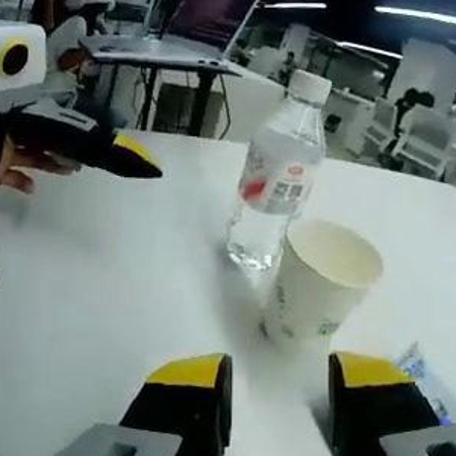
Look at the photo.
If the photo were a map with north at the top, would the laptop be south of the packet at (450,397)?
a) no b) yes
a)

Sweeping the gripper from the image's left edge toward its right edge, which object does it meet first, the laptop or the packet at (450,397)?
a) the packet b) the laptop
b)

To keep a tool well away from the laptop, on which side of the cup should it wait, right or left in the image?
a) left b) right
b)

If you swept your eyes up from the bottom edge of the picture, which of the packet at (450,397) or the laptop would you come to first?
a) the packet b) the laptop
a)

